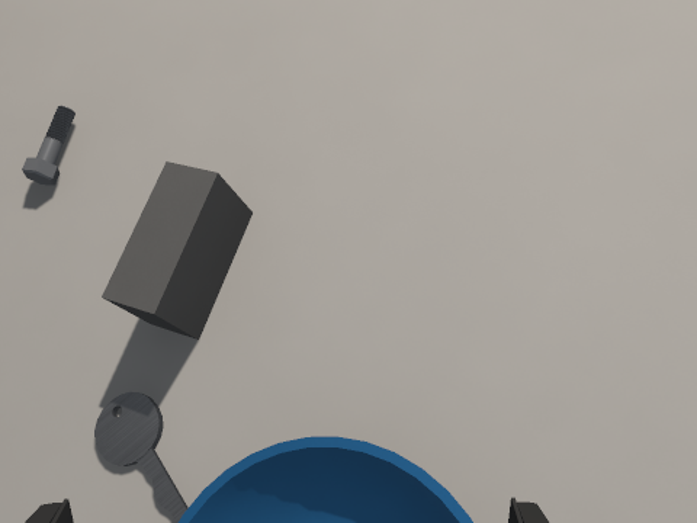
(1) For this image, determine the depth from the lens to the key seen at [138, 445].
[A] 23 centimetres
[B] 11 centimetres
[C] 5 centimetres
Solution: [A]
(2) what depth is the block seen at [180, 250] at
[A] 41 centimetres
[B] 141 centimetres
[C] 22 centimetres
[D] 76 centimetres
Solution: [C]
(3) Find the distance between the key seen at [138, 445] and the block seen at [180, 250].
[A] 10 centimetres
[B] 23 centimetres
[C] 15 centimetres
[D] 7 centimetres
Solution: [D]
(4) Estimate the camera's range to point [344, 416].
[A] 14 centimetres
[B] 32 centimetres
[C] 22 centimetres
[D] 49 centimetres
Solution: [C]
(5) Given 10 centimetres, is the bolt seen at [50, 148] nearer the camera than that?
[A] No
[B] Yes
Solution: [A]
